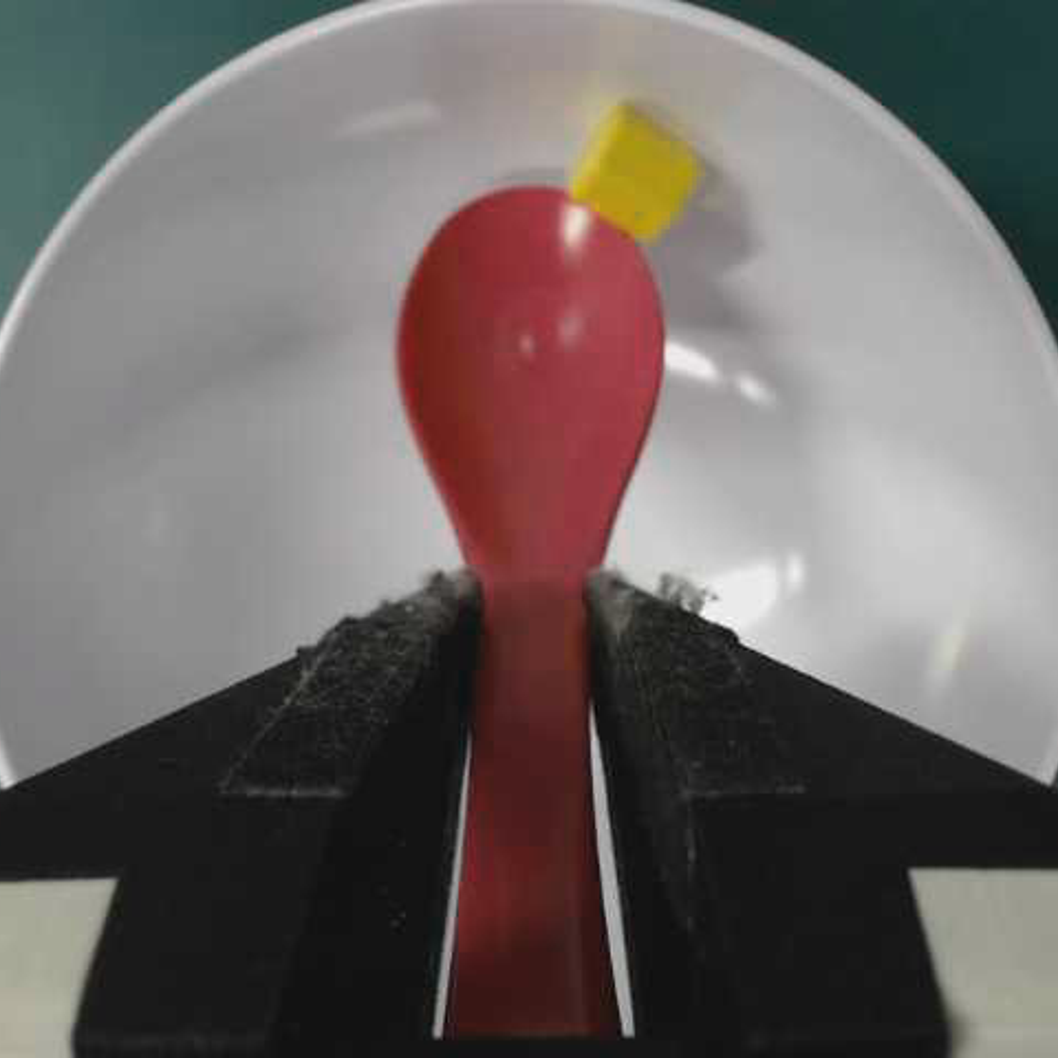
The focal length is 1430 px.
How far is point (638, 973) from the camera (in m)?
0.118
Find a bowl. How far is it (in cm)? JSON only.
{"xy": [895, 508], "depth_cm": 21.8}
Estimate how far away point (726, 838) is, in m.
0.080
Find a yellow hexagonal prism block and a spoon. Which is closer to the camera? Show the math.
Yellow hexagonal prism block: at (638, 170), depth ≈ 20.1 cm
Spoon: at (525, 419), depth ≈ 16.6 cm
Comparison: 16.6 < 20.1
Closer to the camera: spoon
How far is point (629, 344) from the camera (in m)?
0.173
